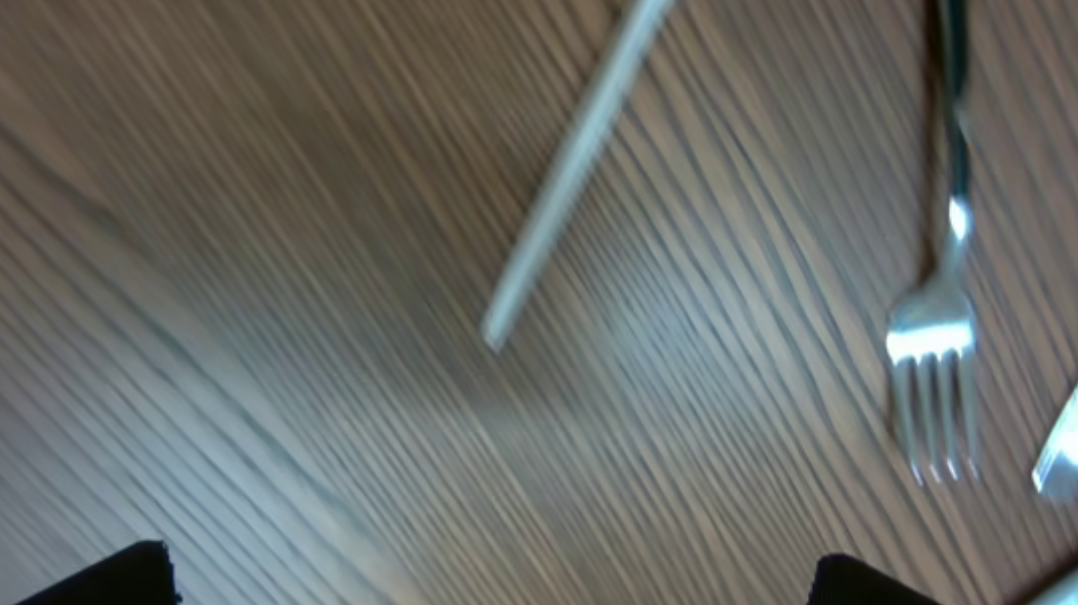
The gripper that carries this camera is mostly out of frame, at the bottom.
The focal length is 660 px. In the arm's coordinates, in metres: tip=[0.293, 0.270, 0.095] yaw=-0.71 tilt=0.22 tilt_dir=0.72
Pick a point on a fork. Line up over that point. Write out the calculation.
Fork: at (932, 316)
Going straight down, the gripper lands at: (482, 378)
Gap right in the picture ≈ 0.134 m
Gap up in the picture ≈ 0.019 m
Picture right, in the arm's axes = (cos(yaw), sin(yaw)) = (cos(-0.71), sin(-0.71)) = (0.758, -0.652)
Picture up, in the arm's axes = (-sin(yaw), cos(yaw)) = (0.652, 0.758)
Move = gap right · picture right + gap up · picture up = 0.134 · (0.758, -0.652) + 0.019 · (0.652, 0.758) = (0.114, -0.073) m
New position = tip + move = (0.293, 0.270) + (0.114, -0.073) = (0.407, 0.197) m
Length of the move = √(0.114² + (-0.073)²) = 0.135 m
Already lined up (within 0.02 m)? 0.135 ≥ 0.02, so no
